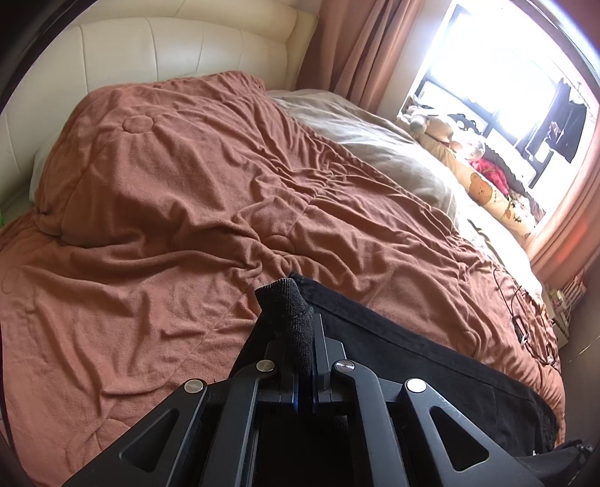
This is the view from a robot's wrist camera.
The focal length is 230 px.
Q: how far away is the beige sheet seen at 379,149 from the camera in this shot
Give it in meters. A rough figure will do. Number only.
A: 0.66
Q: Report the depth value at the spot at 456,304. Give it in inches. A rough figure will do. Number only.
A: 14
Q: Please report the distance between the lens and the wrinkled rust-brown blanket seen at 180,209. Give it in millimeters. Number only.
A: 263
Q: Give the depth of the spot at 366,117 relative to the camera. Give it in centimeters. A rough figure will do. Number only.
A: 87
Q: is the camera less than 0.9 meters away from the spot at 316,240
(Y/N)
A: Y
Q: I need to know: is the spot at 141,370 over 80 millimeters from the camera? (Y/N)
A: Y
